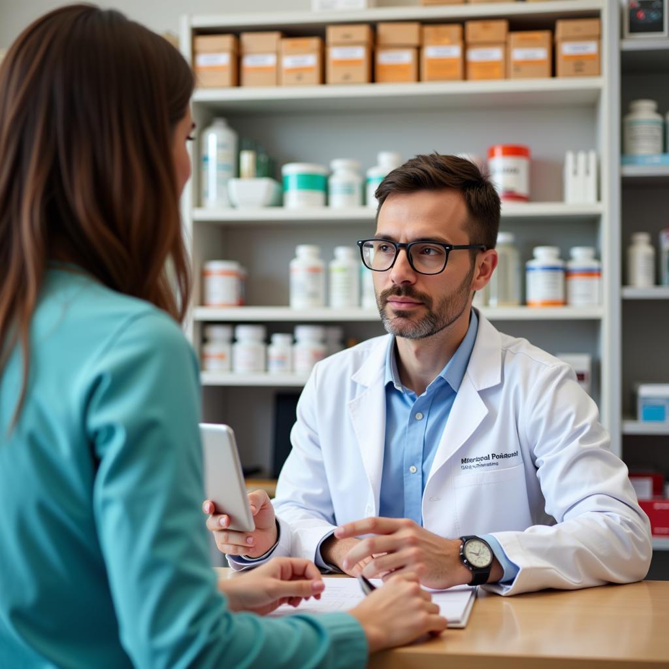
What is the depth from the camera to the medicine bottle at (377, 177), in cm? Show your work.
Edge pixels: (395, 152), (366, 206)
Physical size parallel to the image plane ≈ 18.7 cm
Size in the image = √((395 − 366)² + (206 − 152)²) = 61 px
Focal length ≈ 780 px
Depth = focal length × physical size / size in the image = 780 × 18.7 / 61 = 239.1 cm
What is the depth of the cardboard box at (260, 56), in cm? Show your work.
Edge pixels: (260, 31), (260, 86)
Physical size parallel to the image plane ≈ 17.1 cm
Size in the image = 86 − 31 = 55 px
Depth = focal length × physical size / size in the image = 780 × 17.1 / 55 = 242.5 cm
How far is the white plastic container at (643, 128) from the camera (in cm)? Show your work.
Edge pixels: (643, 99), (643, 156)
Physical size parallel to the image plane ≈ 16.4 cm
Size in the image = 156 − 99 = 57 px
Depth = focal length × physical size / size in the image = 780 × 16.4 / 57 = 224.4 cm
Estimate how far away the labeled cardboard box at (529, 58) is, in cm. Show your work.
Edge pixels: (529, 30), (529, 79)
Physical size parallel to the image plane ≈ 14.3 cm
Size in the image = 79 − 30 = 49 px
Depth = focal length × physical size / size in the image = 780 × 14.3 / 49 = 227.6 cm
